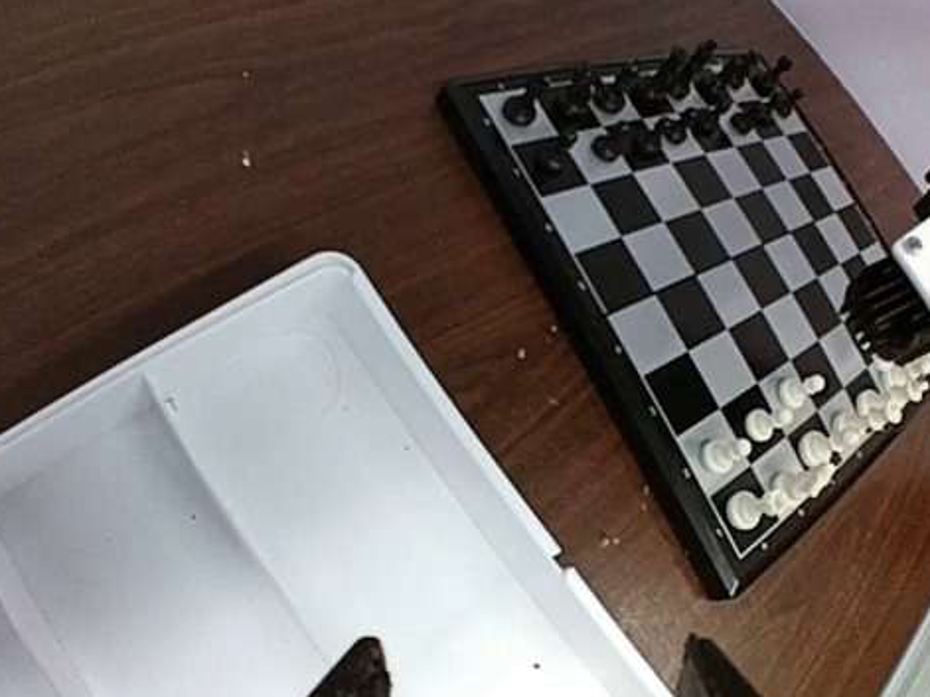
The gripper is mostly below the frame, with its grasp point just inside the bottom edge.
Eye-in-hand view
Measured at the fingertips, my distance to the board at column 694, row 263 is 10.7 in.
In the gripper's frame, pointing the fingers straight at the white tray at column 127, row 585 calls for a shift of 5.5 in to the left and 2.9 in down.
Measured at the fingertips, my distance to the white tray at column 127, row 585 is 6.8 in.
